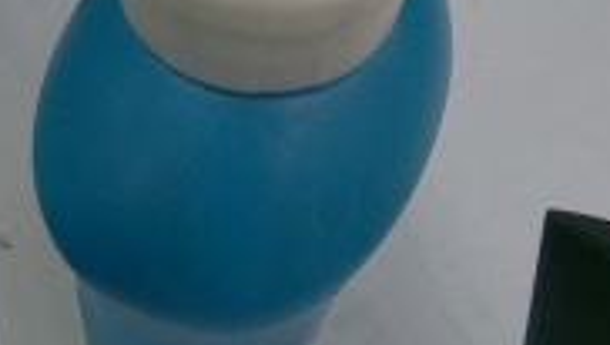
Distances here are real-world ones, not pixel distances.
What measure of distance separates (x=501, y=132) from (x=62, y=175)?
0.24 metres

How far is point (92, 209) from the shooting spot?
83 millimetres

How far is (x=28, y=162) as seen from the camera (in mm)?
262

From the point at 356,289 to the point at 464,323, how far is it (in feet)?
0.12

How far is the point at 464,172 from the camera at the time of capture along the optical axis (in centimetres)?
28.8

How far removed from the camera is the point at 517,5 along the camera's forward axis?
33.7 cm

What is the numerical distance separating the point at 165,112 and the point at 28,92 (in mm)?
223

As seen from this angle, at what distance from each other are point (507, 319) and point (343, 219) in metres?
0.19

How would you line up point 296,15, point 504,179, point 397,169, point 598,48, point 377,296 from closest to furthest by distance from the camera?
point 296,15, point 397,169, point 377,296, point 504,179, point 598,48

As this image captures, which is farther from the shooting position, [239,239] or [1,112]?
[1,112]

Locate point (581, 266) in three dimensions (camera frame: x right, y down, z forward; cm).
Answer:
(3.3, 1.2, 9.5)

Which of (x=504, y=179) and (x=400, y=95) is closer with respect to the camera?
(x=400, y=95)

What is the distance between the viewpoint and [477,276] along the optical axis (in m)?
0.27

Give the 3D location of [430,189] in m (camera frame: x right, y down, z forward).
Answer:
(0.045, 0.007, 0.282)

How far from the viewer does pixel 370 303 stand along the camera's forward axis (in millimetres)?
255

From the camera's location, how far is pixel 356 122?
0.272 feet

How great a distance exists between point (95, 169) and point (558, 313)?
62 millimetres

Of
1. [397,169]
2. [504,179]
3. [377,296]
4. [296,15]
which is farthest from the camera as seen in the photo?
[504,179]

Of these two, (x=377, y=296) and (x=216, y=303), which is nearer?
(x=216, y=303)

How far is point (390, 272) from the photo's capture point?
0.859ft

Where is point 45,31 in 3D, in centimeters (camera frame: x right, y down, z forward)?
(-10.8, -5.9, 29.4)

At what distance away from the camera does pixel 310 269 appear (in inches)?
3.37
